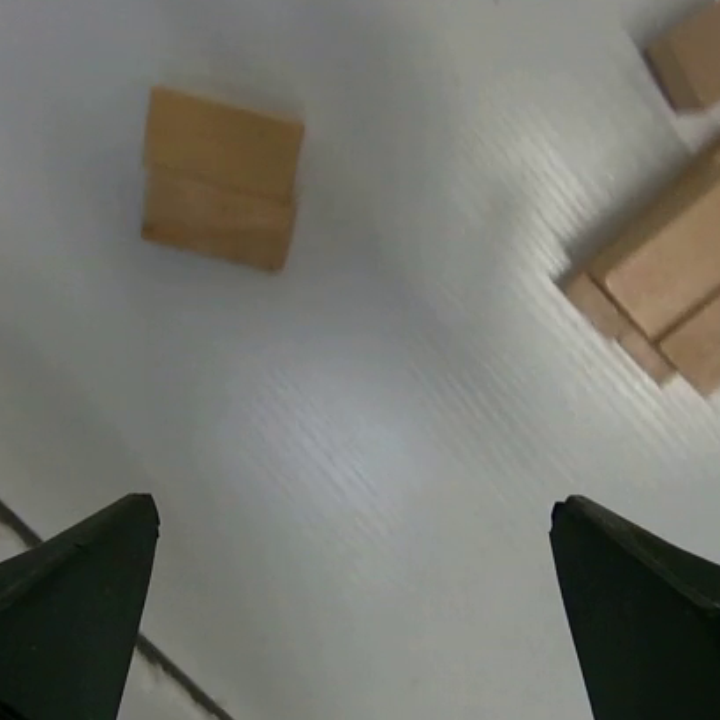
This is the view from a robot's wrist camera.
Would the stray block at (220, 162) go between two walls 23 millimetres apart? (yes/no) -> no
